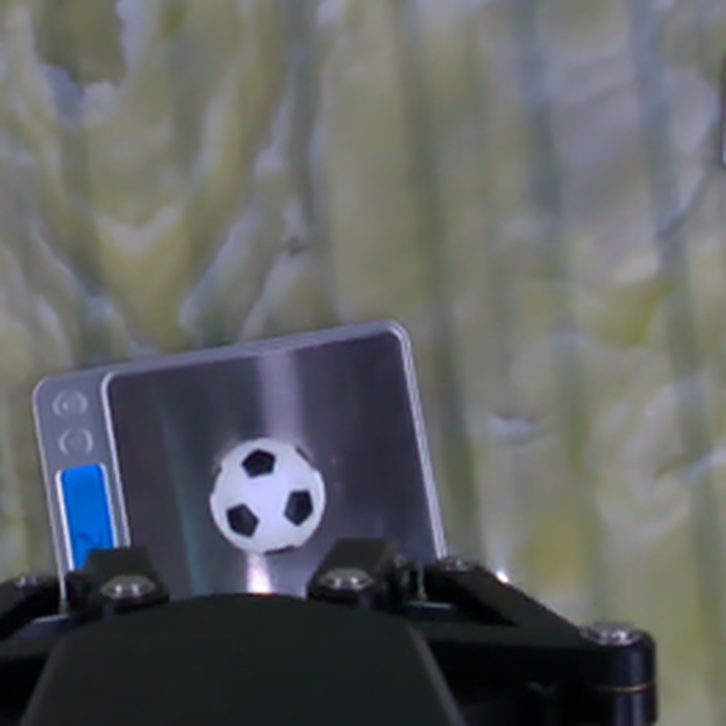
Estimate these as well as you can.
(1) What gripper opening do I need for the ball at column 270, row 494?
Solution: 3.6 centimetres, roughly.
